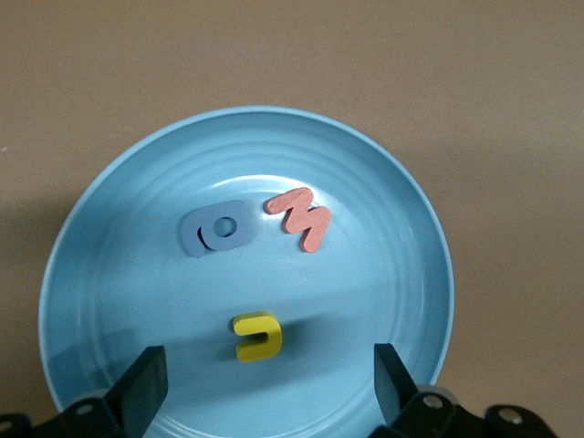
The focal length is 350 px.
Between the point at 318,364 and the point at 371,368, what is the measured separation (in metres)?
0.031

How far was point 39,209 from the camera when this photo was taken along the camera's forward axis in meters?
0.166

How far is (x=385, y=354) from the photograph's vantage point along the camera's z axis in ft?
0.447

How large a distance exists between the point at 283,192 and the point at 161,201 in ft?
0.199

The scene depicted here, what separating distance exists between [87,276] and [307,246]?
0.343 feet

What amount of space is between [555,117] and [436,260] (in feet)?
0.438

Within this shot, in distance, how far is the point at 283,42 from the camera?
0.611ft

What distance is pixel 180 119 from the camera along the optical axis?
0.178 m

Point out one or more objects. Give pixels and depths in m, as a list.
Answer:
- blue plate [119,275]: 0.167 m

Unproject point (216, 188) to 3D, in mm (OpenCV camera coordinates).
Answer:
(-39, -16, 176)

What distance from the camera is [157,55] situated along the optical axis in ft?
0.569

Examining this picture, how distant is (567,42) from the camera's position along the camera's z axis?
224 mm

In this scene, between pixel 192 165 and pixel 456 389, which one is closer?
pixel 192 165

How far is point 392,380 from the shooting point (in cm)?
12.0

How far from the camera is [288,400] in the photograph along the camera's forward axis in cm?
19.0

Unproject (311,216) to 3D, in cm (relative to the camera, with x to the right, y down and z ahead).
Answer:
(0.9, -0.2, 18.5)
